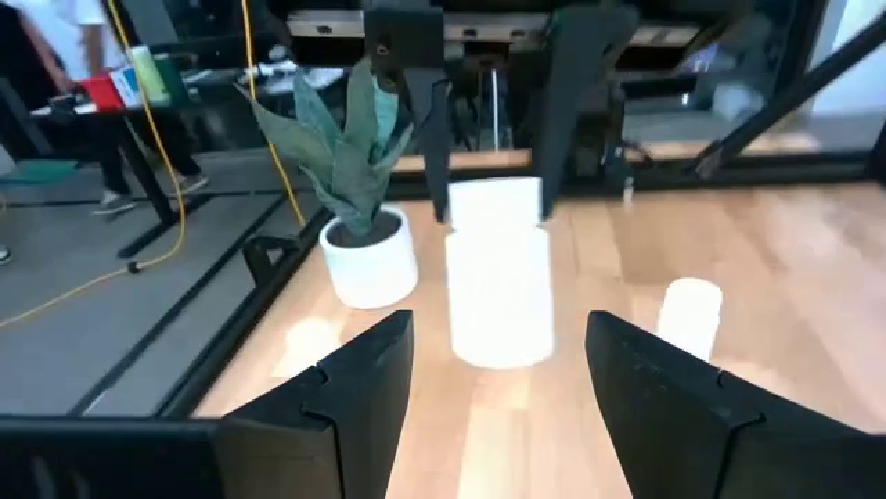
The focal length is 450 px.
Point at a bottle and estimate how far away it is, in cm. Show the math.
Position in the image: (496, 241)
Endpoints: (493, 179), (504, 368)
Size in the image = √((504 − 493)² + (368 − 179)²) = 189 px
Physical size ≈ 7.1 cm
Depth = focal length × physical size ÷ size in the image = 450 × 7.1 ÷ 189 = 16.9 cm
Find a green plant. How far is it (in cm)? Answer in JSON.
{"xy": [349, 157], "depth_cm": 37.9}
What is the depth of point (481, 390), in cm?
36.3
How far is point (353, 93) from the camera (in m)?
0.376
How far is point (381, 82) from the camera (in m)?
0.202
